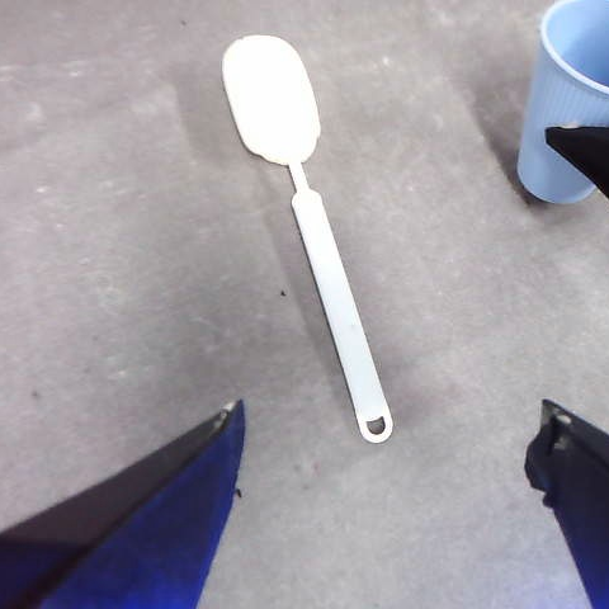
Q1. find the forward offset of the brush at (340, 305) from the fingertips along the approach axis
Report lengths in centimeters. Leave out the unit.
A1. 23.1

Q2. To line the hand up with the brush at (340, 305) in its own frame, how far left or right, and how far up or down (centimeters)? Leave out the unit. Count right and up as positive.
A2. [-3.3, -5.5]

